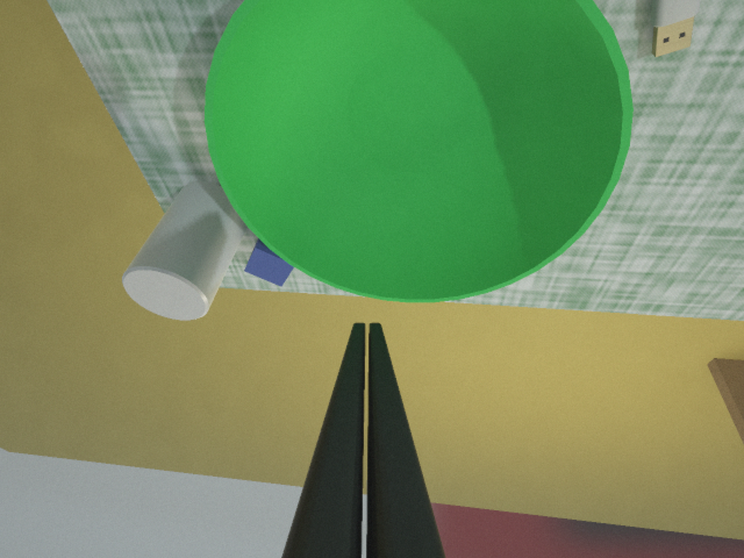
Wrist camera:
<question>tool tip to the cylinder, distance please
Round it. Tell me briefly.</question>
<answer>Looks like 15 cm.</answer>
<question>So is the spot at pixel (519, 45) left of the fingers, or right of them? Tell me briefly.</question>
<answer>Right for the spot at pixel (519, 45).</answer>
<question>Give the depth of the cube relative to the camera. Round it. Tell me briefly.</question>
<answer>Roughly 26 cm.</answer>
<question>Verify: TCP axis passes within 5 cm of the bowl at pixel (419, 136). Reply YES or NO.</question>
<answer>YES</answer>
